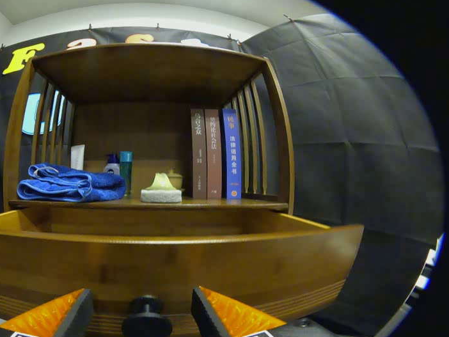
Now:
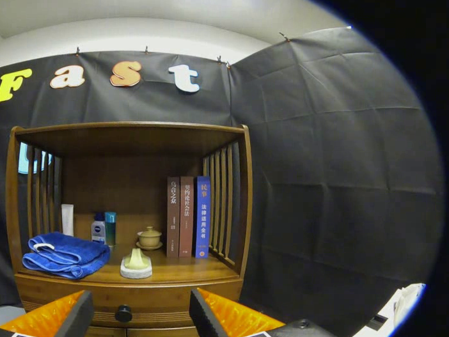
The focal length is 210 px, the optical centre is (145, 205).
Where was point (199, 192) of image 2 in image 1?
[226, 123]
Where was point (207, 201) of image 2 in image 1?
[235, 134]
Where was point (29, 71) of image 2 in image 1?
[42, 45]
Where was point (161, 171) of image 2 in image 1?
[181, 114]
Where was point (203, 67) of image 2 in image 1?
[215, 42]
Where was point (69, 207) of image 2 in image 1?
[79, 148]
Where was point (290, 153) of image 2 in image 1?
[307, 114]
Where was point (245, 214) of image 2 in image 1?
[282, 132]
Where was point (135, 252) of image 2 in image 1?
[160, 175]
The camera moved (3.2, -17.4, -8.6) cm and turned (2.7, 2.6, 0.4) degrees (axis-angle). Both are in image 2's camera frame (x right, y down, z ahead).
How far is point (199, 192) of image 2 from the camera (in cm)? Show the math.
In image 1: (226, 123)
Lens distortion: too large to triangulate
Depth by eye ≈ 57.4 cm
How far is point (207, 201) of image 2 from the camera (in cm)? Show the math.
In image 1: (235, 134)
Lens distortion: too large to triangulate
Depth by eye ≈ 57.2 cm
